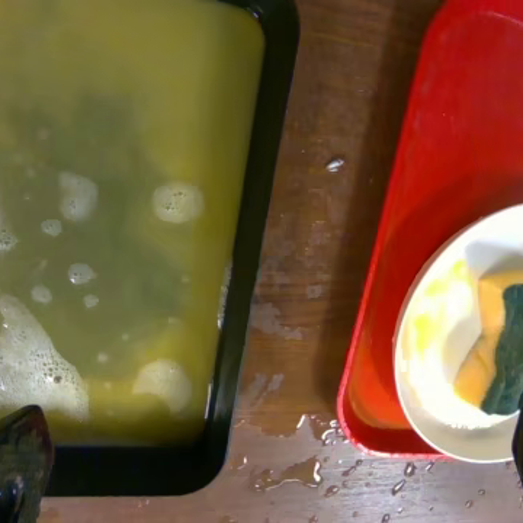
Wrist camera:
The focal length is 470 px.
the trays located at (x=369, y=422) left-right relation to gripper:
right
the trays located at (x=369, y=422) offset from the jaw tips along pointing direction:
173 millimeters
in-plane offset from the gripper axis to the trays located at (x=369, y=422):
right by 58 millimeters / down by 170 millimeters
